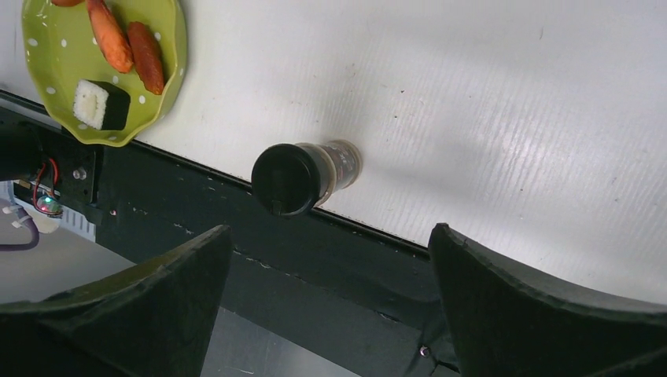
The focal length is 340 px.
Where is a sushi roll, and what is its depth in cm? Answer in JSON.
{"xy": [101, 98], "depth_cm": 31.1}
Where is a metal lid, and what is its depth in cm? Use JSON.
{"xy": [285, 172], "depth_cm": 18.2}
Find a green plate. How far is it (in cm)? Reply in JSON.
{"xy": [65, 60], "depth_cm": 35.1}
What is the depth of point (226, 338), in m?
0.354
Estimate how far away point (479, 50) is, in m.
0.236
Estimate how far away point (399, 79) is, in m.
0.256
